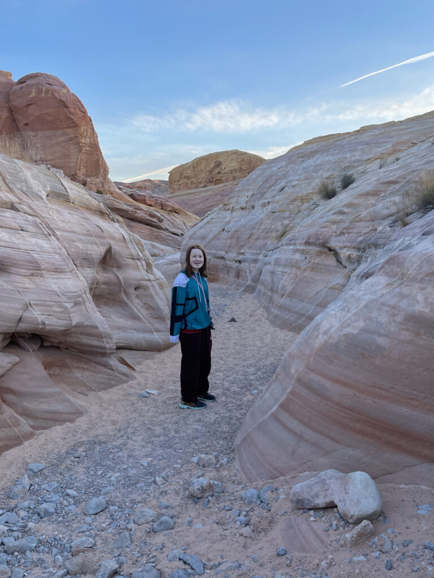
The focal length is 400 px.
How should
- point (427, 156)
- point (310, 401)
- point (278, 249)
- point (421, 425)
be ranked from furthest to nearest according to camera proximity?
point (278, 249) → point (427, 156) → point (310, 401) → point (421, 425)

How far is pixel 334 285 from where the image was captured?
7047 mm

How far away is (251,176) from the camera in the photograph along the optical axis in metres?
16.4

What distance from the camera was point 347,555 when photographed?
2.02 m

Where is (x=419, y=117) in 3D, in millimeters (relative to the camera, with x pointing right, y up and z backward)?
(6321, 5351, -12602)

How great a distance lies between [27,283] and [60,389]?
121cm

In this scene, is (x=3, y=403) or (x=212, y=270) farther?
(x=212, y=270)

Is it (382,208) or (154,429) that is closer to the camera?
(154,429)

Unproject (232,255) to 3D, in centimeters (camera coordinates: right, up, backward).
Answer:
(52, 112, -1348)

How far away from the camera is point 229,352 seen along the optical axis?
6.82 metres

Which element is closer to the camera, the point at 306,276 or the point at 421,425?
the point at 421,425

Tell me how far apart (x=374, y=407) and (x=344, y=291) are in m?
1.49

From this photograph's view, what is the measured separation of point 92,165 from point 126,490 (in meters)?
27.0

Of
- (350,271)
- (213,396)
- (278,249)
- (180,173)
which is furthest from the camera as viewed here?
(180,173)

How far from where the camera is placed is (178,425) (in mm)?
4230

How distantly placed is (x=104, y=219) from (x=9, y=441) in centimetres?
404

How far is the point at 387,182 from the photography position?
7984mm

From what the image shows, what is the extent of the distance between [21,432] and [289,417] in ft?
8.20

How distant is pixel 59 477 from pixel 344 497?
231cm

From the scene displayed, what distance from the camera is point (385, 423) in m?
2.62

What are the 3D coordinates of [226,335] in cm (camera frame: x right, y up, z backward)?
(19, -91, -789)

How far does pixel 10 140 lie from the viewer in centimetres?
2739

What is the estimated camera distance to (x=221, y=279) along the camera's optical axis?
13.8 metres
